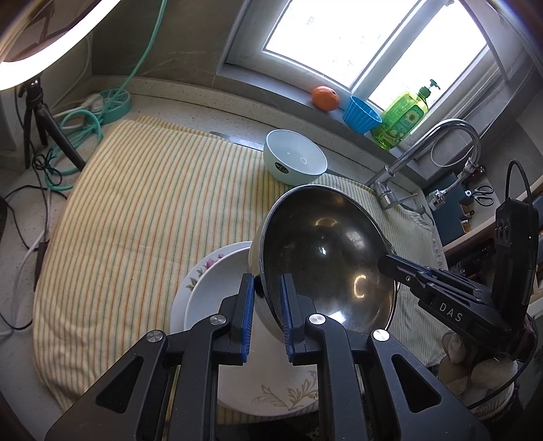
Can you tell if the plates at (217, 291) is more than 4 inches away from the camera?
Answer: yes
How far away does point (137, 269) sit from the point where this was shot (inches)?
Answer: 7.9 inches
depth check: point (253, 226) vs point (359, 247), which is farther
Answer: point (253, 226)
